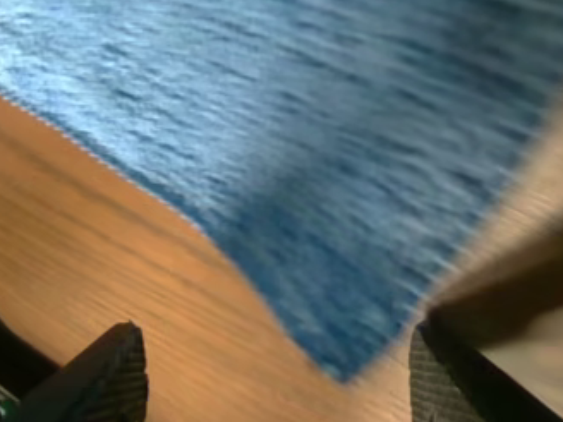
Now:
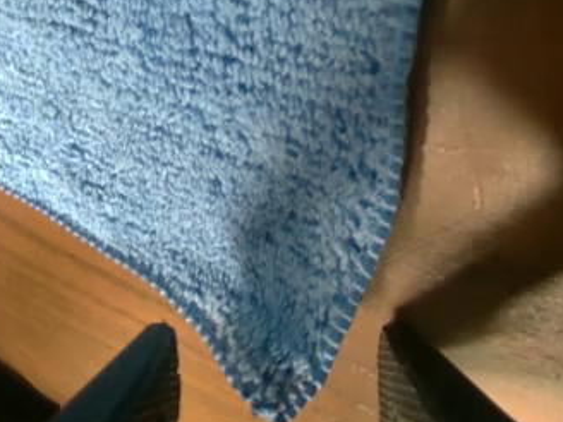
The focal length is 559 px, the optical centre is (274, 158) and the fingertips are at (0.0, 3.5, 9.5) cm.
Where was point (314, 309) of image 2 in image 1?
[394, 253]
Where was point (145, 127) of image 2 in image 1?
[209, 24]
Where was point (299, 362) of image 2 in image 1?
[371, 314]
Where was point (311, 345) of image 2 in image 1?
[389, 295]
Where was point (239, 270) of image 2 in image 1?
[297, 204]
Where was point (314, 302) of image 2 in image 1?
[395, 246]
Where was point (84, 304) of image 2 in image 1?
[85, 239]
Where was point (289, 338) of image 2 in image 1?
[360, 284]
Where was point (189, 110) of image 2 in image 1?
[276, 0]
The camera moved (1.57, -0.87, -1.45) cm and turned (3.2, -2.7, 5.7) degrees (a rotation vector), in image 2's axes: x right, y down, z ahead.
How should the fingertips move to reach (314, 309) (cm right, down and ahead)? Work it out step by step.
Match in image 1: (394, 253)
Lens distortion: small
Corrected for the turn = (394, 253) rotated by (-3.2, 2.7, -5.7) degrees = (434, 273)
Parallax in x = 434 − 314 = 120 px
Pixels from centre = 434 − 274 = 160 px
Depth = (focal length × move right − pixels from centre × move ahead) ÷ parallax = (559 × 1.57 − 160 × (-1.45)) ÷ 120 = (877.63 − (-232)) ÷ 120 = 1109.63 ÷ 120 = 9.2 cm
Right of the camera = (x − centre x) × depth ÷ focal length = (314 − 274) × 9.2 ÷ 559 = 0.7 cm
Down from the camera = (y − centre y) × depth ÷ focal length = (309 − 158) × 9.2 ÷ 559 = 2.5 cm
Offset = (right, down, depth) − fingertips = (0.7, 2.5, 9.2) − (0.0, 3.5, 9.5) = (0.7, -1.0, -0.3) cm
Would closing now pinch that exact spot? yes
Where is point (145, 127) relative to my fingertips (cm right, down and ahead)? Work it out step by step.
Match in image 1: (209, 24)
Lens distortion: small
Corrected for the turn = (209, 24) rotated by (-3.2, 2.7, -5.7) degrees = (225, 63)
Parallax in x = 225 − 145 = 80 px
Pixels from centre = 225 − 274 = -49 px
Depth = (focal length × move right − pixels from centre × move ahead) ÷ parallax = (559 × 1.57 − (-49) × (-1.45)) ÷ 80 = (877.63 − 71.05) ÷ 80 = 806.58 ÷ 80 = 10.1 cm
Right of the camera = (x − centre x) × depth ÷ focal length = (145 − 274) × 10.1 ÷ 559 = -2.3 cm
Down from the camera = (y − centre y) × depth ÷ focal length = (127 − 158) × 10.1 ÷ 559 = -0.6 cm
Offset = (right, down, depth) − fingertips = (-2.3, -0.6, 10.1) − (0.0, 3.5, 9.5) = (-2.3, -4.1, 0.6) cm
Would closing now pinch that exact spot? no
